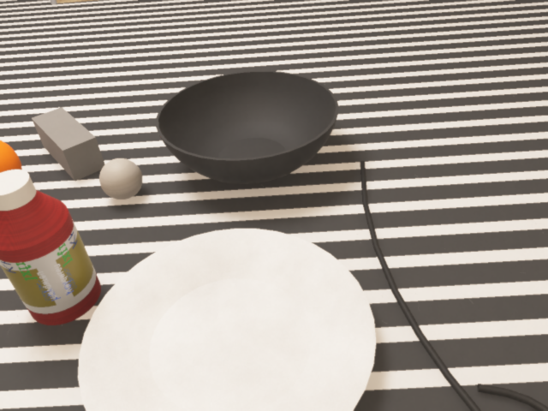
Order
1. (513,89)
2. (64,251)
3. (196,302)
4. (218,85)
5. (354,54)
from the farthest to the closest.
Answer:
(354,54) → (513,89) → (218,85) → (196,302) → (64,251)

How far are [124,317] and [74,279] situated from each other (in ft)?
0.158

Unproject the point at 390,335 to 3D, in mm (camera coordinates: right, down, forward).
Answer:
(86, 96, 358)

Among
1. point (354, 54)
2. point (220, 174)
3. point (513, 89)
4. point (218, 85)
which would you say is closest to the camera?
point (220, 174)

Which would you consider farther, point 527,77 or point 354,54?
point 354,54

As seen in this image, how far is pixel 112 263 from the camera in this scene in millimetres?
436

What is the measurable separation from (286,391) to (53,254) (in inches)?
7.54

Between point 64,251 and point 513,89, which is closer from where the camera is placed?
point 64,251

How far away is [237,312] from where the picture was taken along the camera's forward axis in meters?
0.379

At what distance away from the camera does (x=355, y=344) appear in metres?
0.335

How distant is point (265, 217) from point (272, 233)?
0.164 feet

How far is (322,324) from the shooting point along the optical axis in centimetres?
36.0

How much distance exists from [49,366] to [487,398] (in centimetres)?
30.9

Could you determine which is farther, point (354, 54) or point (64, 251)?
point (354, 54)

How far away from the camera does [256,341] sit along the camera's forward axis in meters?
0.357

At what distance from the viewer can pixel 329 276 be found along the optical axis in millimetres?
386

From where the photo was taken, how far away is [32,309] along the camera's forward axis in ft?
1.235

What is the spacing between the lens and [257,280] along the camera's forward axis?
40.3cm

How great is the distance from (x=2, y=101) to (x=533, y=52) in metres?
0.794

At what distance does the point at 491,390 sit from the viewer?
31.5 cm

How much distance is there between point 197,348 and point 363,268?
153mm

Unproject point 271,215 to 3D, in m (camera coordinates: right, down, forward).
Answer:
(-0.003, 0.010, 0.473)

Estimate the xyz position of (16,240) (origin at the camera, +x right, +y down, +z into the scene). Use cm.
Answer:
(-17.7, 2.4, 33.2)
